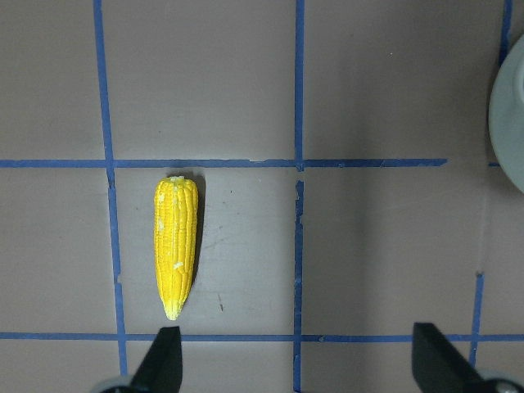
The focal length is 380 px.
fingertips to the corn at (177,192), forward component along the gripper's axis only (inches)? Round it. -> 11
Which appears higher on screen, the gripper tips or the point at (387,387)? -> the gripper tips
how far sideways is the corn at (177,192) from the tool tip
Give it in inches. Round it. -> 5 to the left
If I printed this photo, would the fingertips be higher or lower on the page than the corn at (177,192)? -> lower
